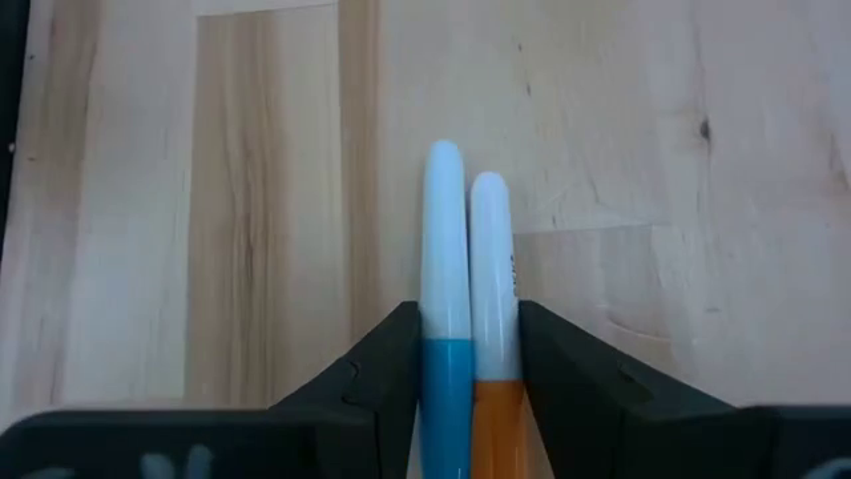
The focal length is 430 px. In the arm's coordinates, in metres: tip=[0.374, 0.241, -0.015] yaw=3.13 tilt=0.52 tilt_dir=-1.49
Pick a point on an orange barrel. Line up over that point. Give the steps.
Orange barrel: pixel (495, 401)
Spot straight below the gripper: (469, 315)
Error right in the image ≈ 0.005 m
Error up in the image ≈ -0.018 m
Image right, in the arm's axes = (cos(yaw), sin(yaw)) = (cos(3.13), sin(3.13)) = (-1.000, 0.012)
Image up, in the arm's axes = (-sin(yaw), cos(yaw)) = (-0.012, -1.000)
Move = error right × image right + error up × image up = 0.005 × (-1.000, 0.012) + (-0.018) × (-0.012, -1.000) = (-0.005, 0.018) m
Goal = tip + move = (0.374, 0.241) + (-0.005, 0.018) = (0.369, 0.259) m
Length of the move = √((-0.005)² + 0.018²) = 0.019 m
Already lined up (within 0.02 m)? 0.019 < 0.02, so yes
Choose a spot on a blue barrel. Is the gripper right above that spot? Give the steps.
Blue barrel: pixel (448, 373)
Spot straight below the gripper: (469, 315)
Error right in the image ≈ -0.005 m
Error up in the image ≈ -0.012 m
Image right, in the arm's axes = (cos(yaw), sin(yaw)) = (cos(3.13), sin(3.13)) = (-1.000, 0.012)
Image up, in the arm's axes = (-sin(yaw), cos(yaw)) = (-0.012, -1.000)
Move = error right × image right + error up × image up = -0.005 × (-1.000, 0.012) + (-0.012) × (-0.012, -1.000) = (0.005, 0.012) m
Goal = tip + move = (0.374, 0.241) + (0.005, 0.012) = (0.379, 0.253) m
Length of the move = √(0.005² + 0.012²) = 0.013 m
Lined up (within 0.02 m)? 0.013 < 0.02, so yes
